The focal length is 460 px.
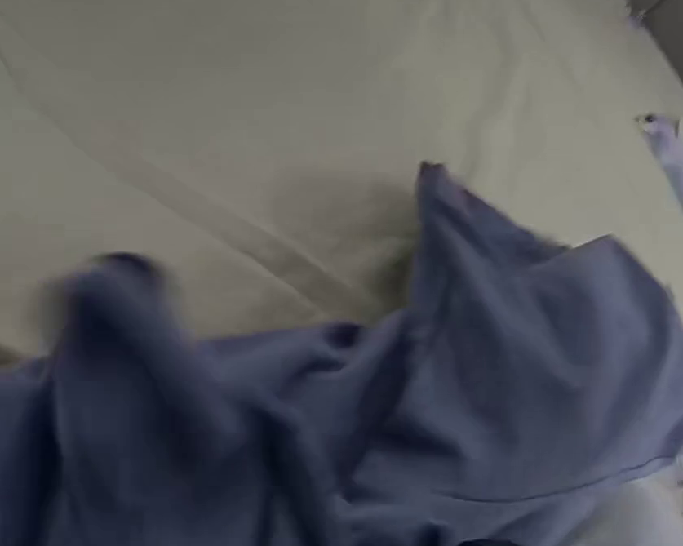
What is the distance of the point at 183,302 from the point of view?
16.0cm

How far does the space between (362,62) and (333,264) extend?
0.14 m

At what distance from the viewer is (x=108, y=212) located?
6.24 inches

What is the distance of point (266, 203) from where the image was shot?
0.19 metres

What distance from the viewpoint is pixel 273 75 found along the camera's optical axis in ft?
0.75

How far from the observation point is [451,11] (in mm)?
366

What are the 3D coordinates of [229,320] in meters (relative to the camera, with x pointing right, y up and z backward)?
(-0.041, -0.017, -0.166)

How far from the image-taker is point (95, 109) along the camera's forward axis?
17.2cm

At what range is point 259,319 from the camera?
172 mm

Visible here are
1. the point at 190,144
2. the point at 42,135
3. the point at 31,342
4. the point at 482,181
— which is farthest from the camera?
the point at 482,181

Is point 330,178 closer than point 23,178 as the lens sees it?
No

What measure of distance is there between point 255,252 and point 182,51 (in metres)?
0.11

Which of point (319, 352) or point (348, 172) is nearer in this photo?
point (319, 352)

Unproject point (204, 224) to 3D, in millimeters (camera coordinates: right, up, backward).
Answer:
(-53, 20, -176)

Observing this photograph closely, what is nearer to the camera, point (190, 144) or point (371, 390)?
point (371, 390)

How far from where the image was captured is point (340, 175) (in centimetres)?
22.1

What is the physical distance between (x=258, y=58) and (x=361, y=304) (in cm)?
13.9

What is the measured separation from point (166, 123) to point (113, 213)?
52mm

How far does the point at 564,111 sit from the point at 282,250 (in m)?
0.35

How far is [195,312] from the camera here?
161mm

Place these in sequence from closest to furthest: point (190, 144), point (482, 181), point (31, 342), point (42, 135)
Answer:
1. point (31, 342)
2. point (42, 135)
3. point (190, 144)
4. point (482, 181)

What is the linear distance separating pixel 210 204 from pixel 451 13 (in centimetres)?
31.0

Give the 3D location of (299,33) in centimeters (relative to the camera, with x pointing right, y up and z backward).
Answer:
(-1.8, 14.2, -25.3)
